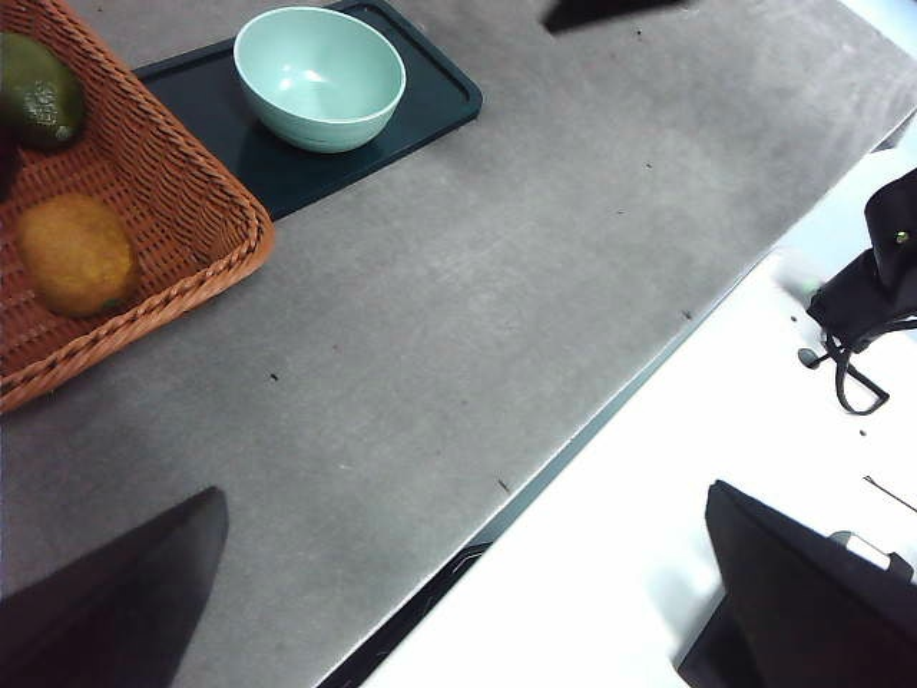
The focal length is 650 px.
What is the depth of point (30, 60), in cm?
39.5
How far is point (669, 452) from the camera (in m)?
0.451
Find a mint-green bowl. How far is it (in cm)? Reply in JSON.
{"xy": [318, 75], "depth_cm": 52.4}
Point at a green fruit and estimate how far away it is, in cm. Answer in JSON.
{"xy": [36, 89], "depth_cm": 39.1}
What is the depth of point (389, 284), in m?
0.461
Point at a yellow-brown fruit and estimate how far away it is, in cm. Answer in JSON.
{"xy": [76, 257], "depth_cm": 35.0}
